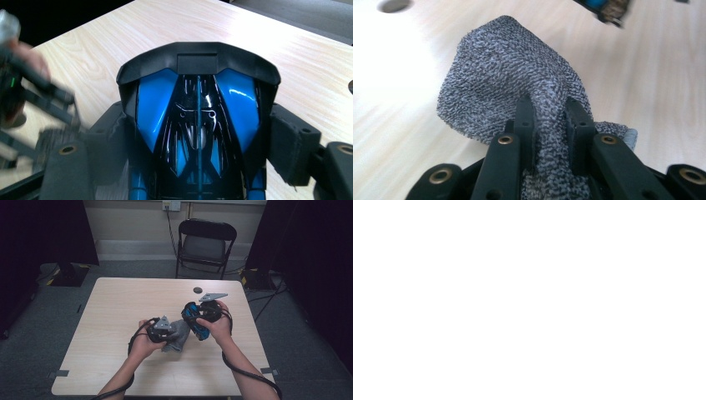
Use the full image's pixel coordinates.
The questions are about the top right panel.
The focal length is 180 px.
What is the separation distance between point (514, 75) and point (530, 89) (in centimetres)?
1.1

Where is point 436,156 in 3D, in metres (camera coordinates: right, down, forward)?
(-0.085, 0.051, 0.164)

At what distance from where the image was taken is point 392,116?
18.6 centimetres

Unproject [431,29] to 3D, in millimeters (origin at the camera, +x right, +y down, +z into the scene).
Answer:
(-145, -104, 264)

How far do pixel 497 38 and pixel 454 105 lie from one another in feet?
0.15

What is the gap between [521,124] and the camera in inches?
2.93

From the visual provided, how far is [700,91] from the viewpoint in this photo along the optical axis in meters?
0.20

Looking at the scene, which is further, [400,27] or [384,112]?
[400,27]

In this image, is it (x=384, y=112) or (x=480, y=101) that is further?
(x=384, y=112)

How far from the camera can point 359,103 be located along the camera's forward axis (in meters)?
0.19

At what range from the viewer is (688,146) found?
0.558 ft

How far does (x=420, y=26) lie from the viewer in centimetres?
26.8

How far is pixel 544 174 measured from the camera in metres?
0.08

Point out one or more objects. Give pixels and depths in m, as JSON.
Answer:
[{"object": "cloth", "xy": [512, 75], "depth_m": 0.095}]

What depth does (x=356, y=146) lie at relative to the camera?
16.8cm

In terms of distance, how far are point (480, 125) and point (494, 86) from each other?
0.084ft

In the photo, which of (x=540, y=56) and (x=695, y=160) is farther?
(x=695, y=160)

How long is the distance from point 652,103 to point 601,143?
0.544ft
